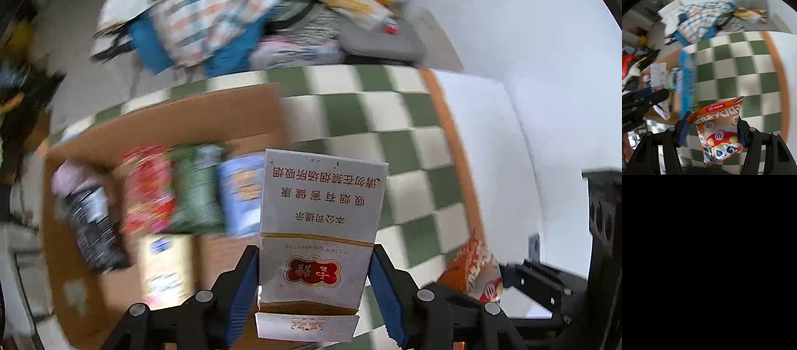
Distance of the green-and-white checkered floor near 739,67 from the lens? around 280 mm
Need depth of the spot at pixel 698,75 from the camera. around 334 mm
How much farther into the scene does the spot at pixel 721,97 lie than the spot at pixel 715,141? around 210 mm
i need the depth for the orange snack bag near 720,129 around 84 mm
From where this photo was taken, how far away is the spot at pixel 732,63? around 291 mm
When you look at this photo, can you tell me which of the two, the spot at pixel 759,39 or the spot at pixel 705,44, is positioned farther away from the camera that took it? the spot at pixel 705,44
In this picture, how far from the camera is the spot at pixel 697,161? around 280 mm
